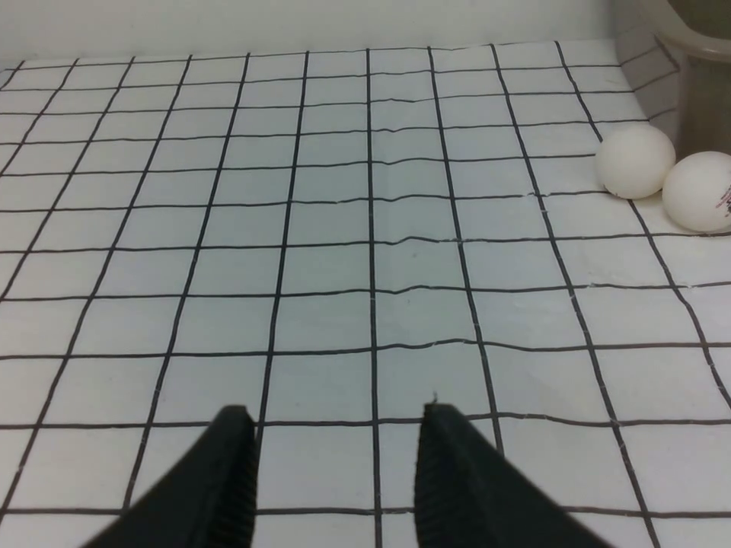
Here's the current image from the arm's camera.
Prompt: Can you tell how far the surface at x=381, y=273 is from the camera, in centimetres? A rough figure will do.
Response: 36cm

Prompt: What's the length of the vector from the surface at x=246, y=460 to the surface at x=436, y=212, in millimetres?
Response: 312mm

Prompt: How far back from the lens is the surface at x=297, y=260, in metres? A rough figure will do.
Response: 0.37m

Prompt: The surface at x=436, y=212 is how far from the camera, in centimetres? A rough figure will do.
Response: 40cm

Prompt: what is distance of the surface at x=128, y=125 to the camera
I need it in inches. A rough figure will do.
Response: 19in

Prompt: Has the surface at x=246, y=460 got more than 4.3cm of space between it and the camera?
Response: Yes

